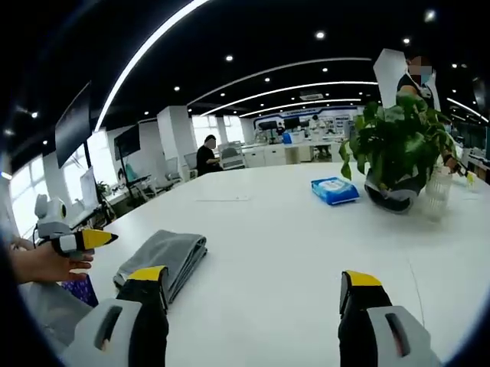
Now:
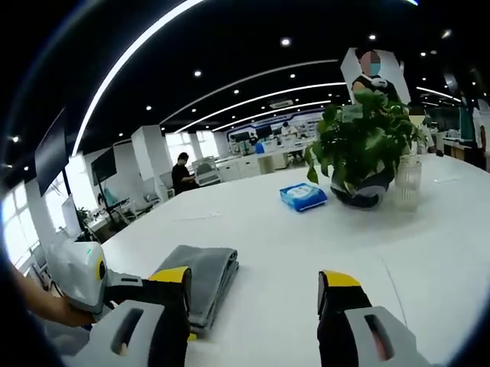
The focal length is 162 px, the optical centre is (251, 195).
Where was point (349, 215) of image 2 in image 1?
[379, 215]
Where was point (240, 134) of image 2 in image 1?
[267, 122]
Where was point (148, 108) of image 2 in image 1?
[177, 88]
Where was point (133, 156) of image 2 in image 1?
[158, 135]
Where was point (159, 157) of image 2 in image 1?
[184, 137]
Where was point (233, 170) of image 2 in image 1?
[258, 157]
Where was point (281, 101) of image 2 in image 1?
[311, 94]
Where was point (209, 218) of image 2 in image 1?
[235, 201]
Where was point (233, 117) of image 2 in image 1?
[262, 105]
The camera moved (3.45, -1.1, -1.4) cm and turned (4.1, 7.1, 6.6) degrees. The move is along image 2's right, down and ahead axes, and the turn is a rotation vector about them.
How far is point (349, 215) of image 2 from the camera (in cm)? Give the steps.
In image 1: (379, 215)
Lens distortion: too large to triangulate
Estimated depth ≈ 35.8 cm
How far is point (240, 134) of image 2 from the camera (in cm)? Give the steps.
In image 1: (267, 122)
Lens distortion: too large to triangulate
Estimated depth ≈ 552.1 cm
